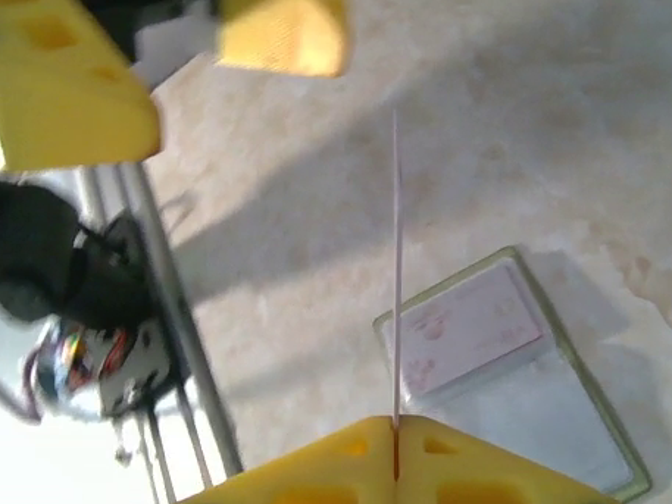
1. Range to the surface at column 262, row 108? Answer in cm.
55.9 centimeters
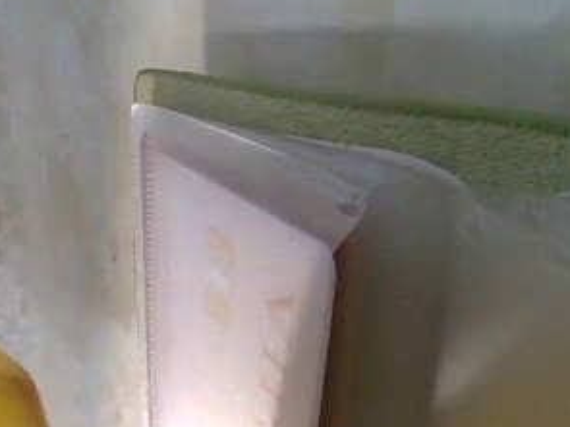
2. Range to the surface at column 203, row 165? Answer in cm.
11.5 centimeters
